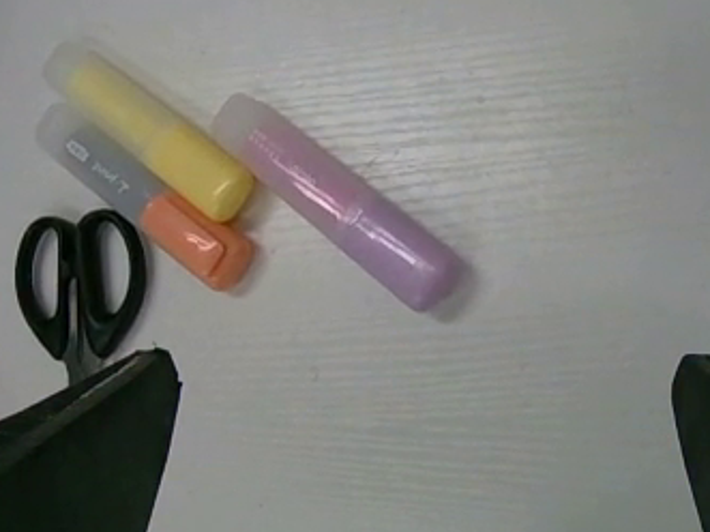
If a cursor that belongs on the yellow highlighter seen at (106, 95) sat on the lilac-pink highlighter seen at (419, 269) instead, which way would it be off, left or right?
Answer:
right
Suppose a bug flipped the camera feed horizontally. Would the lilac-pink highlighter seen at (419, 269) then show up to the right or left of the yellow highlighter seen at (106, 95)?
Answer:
left
